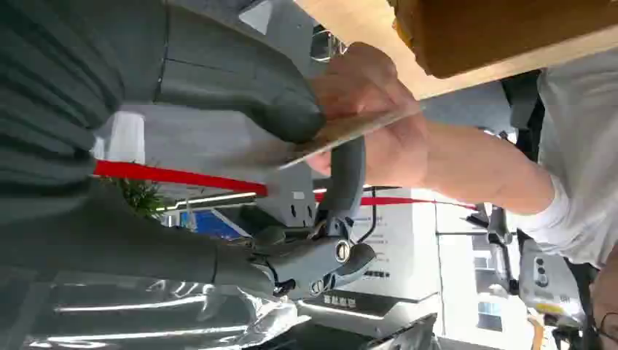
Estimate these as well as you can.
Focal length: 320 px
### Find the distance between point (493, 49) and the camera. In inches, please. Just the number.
7.6

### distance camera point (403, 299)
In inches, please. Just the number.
172.5

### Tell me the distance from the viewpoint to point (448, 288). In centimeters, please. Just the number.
453.6

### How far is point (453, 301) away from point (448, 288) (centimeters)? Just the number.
18.4

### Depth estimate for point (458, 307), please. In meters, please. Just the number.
4.428

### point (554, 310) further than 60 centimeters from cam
yes

